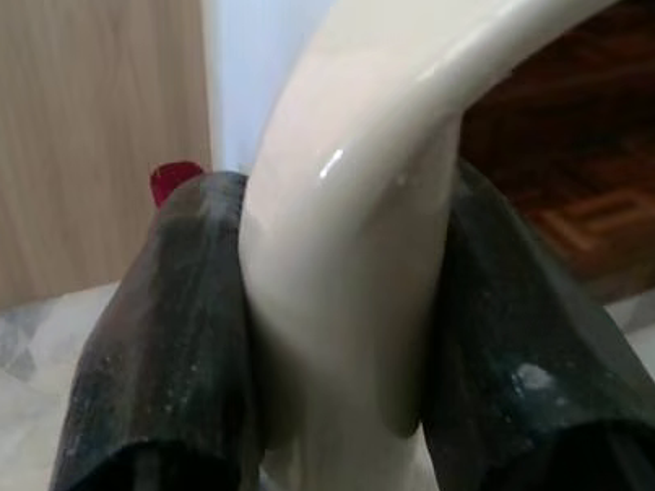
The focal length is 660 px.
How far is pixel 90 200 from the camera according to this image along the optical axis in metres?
1.076

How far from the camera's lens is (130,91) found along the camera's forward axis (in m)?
0.989

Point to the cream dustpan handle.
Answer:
[384,199]

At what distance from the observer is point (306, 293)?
0.062 metres

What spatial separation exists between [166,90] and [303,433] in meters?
1.008

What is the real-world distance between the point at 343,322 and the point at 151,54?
988 millimetres

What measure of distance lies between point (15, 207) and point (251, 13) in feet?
1.722

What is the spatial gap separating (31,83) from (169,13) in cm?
22.9

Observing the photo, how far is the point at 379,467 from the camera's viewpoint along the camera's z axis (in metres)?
0.082

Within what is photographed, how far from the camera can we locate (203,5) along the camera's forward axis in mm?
954

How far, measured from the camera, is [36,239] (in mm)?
1076

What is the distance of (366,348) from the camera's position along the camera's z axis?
0.218ft

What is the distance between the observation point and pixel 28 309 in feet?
3.739

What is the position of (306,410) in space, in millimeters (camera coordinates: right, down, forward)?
(-2, 18, 72)

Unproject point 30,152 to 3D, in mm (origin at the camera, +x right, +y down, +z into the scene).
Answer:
(-464, -146, 976)
